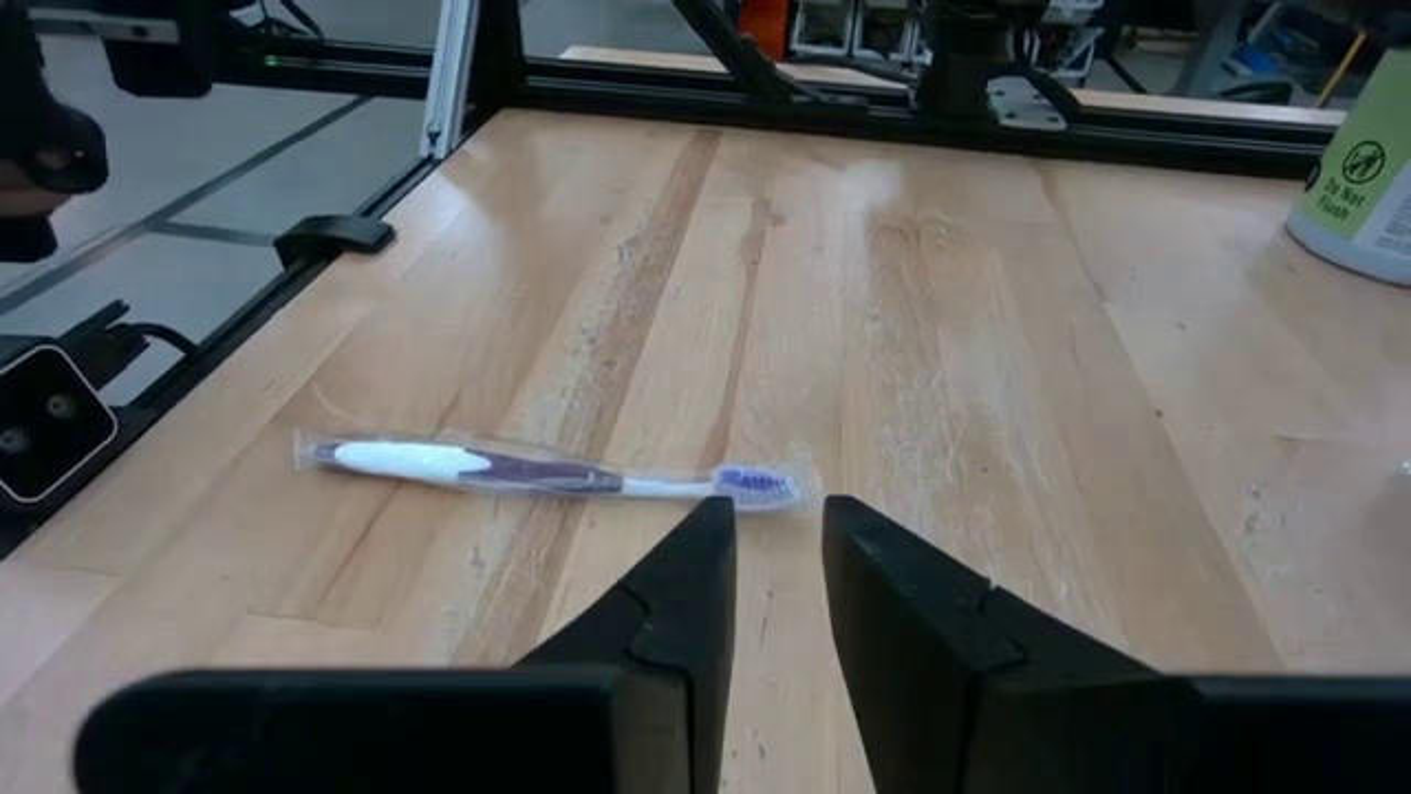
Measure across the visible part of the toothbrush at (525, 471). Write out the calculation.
True span ≈ 18.6 cm
Endpoints: (311, 456), (799, 492)
Span in the image = √((799 − 311)² + (492 − 456)²) = 489 px
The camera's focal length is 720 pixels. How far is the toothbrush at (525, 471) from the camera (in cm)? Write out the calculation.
Depth = focal length × true span / span in the image = 720 × 18.6 / 489 = 27.4 cm
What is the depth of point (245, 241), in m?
1.933
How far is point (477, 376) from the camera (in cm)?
31.9
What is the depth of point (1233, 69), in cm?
257.5
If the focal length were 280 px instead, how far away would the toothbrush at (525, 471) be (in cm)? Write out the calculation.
Depth = focal length × true span / span in the image = 280 × 18.6 / 489 = 10.7 cm
